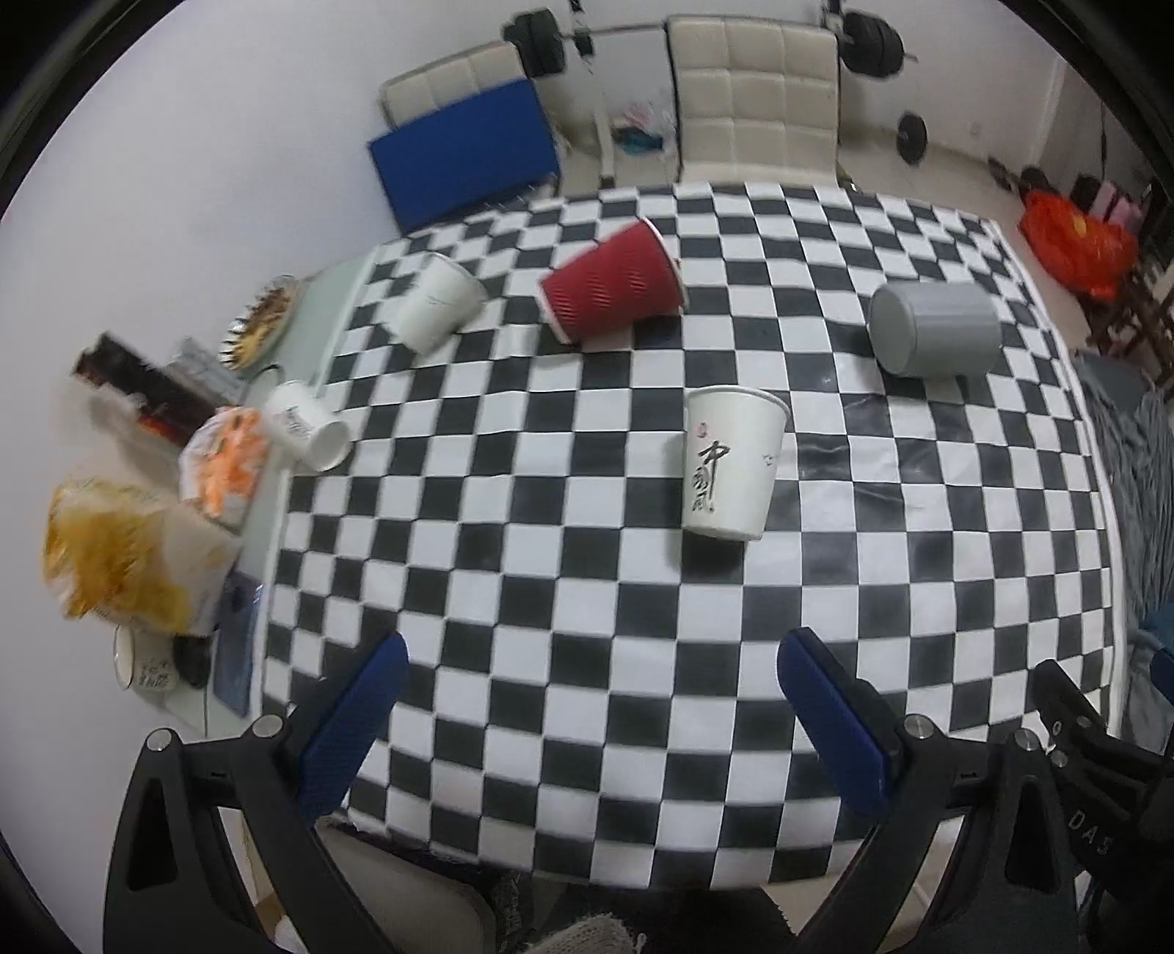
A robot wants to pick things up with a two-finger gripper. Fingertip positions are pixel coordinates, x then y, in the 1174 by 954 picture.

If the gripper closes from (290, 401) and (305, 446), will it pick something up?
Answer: No

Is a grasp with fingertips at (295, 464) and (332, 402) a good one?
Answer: Yes

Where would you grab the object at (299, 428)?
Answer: [[281, 460], [328, 394]]

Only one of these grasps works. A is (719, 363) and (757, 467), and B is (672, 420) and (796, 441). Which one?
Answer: B

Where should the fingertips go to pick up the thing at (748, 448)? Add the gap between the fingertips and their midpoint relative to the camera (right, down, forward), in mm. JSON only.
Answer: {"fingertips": [[668, 460], [790, 480]], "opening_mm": 84, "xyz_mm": [93, -19, 288]}

